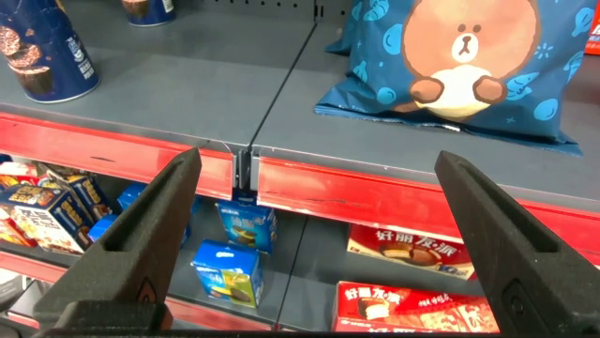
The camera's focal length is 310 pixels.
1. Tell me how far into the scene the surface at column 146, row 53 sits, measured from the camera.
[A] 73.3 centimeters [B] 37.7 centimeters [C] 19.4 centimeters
B
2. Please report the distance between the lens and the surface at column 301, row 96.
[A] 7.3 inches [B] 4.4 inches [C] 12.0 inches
C
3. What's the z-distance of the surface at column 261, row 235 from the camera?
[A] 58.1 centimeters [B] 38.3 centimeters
A
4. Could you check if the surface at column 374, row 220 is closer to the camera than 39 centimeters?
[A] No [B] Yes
B
